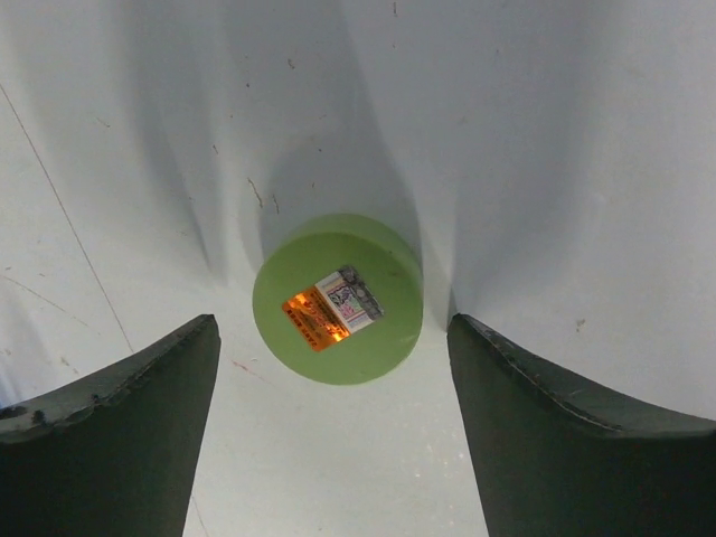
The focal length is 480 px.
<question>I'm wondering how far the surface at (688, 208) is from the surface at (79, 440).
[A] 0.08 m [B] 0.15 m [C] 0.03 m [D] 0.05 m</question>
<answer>B</answer>
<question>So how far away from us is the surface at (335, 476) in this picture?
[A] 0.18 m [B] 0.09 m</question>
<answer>A</answer>
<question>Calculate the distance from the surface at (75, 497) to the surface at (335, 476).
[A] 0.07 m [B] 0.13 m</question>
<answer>B</answer>
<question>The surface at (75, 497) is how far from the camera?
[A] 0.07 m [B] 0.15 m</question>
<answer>A</answer>
